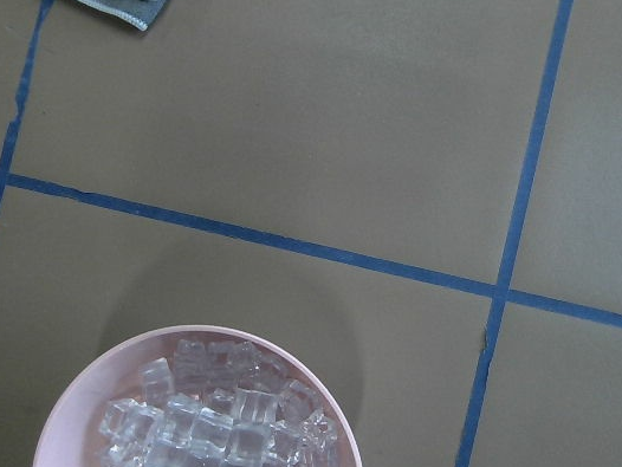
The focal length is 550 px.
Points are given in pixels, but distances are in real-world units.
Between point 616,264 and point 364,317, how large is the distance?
197mm

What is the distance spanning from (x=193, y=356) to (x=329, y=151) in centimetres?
18.4

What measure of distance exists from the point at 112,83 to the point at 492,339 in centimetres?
36.0

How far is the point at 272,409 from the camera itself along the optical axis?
37.3 cm

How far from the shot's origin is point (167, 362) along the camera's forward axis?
1.272ft

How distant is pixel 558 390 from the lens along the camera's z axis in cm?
41.8

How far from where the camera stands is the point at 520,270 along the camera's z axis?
16.60 inches

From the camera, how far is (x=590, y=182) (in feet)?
1.38

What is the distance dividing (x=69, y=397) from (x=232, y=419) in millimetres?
104

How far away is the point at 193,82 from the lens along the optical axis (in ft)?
1.42

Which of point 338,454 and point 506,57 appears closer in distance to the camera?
point 338,454

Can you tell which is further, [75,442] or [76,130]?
[76,130]

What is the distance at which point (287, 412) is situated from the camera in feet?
1.24

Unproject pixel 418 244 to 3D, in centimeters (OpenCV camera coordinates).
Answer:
(8.3, 0.8, 42.5)

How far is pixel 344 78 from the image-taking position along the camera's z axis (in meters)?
0.43

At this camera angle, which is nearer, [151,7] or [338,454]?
[338,454]

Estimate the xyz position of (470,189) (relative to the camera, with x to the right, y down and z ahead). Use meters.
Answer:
(0.124, -0.034, 0.425)

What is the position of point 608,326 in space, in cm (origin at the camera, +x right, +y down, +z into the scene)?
(22.7, 7.1, 41.8)

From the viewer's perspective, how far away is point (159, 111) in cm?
43.4

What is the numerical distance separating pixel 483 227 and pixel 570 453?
18.3 cm
